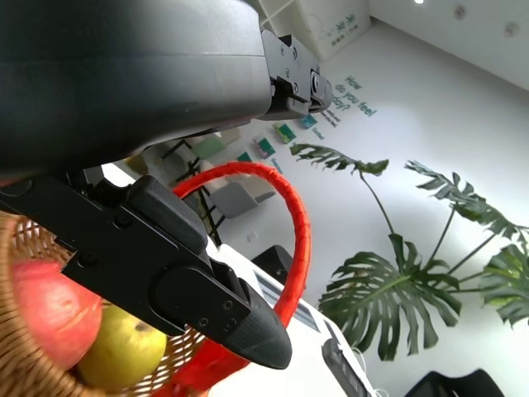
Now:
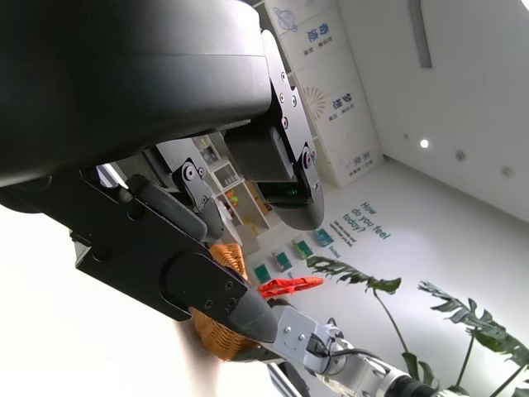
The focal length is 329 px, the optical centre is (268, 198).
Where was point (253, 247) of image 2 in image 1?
[233, 136]
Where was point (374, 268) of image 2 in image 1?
[359, 148]
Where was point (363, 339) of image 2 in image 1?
[349, 220]
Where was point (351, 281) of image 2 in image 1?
[338, 167]
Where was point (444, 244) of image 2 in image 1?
[431, 118]
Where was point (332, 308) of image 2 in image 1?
[318, 190]
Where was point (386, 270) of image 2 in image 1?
[371, 149]
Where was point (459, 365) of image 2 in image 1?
[438, 237]
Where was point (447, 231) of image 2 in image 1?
[436, 104]
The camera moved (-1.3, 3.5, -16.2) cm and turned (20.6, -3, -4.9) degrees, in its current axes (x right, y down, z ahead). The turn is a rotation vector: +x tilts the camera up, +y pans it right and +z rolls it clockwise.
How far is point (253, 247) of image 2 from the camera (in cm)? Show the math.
Same point in image 1: (233, 136)
Lens distortion: small
Corrected for the turn = (233, 136) rotated by (-20.6, 3, 4.9) degrees = (251, 253)
Parallax in y = 253 − 247 = 6 px, too small to triangulate
Estimated depth ≈ 421.2 cm
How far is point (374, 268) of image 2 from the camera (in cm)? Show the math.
Same point in image 1: (359, 148)
Lens distortion: small
Corrected for the turn = (359, 148) rotated by (-20.6, 3, 4.9) degrees = (378, 277)
Parallax in y = 277 − 268 = 9 px, too small to triangulate
Estimated depth ≈ 327.1 cm
